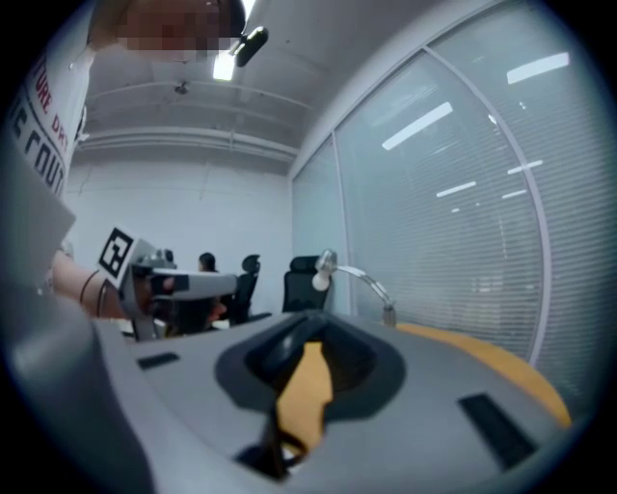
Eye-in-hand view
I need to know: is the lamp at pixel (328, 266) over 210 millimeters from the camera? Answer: yep
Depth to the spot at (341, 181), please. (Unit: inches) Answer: ~45.1 inches
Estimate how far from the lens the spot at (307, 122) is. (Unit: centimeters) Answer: ~182.4 centimeters
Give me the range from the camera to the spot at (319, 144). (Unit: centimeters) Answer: ~145.0 centimeters
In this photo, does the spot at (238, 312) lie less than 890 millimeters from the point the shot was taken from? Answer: nope
